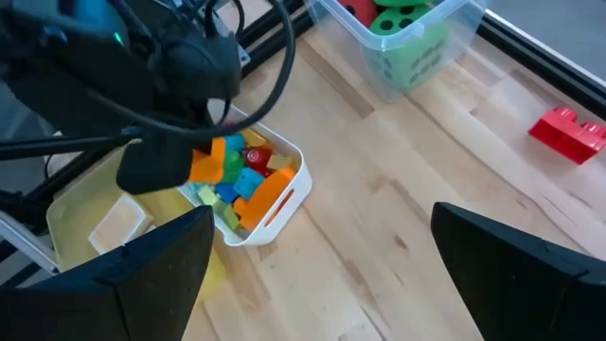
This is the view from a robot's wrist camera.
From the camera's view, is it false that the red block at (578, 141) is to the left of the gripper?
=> Yes
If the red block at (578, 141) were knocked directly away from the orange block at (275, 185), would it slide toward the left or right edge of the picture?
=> Right
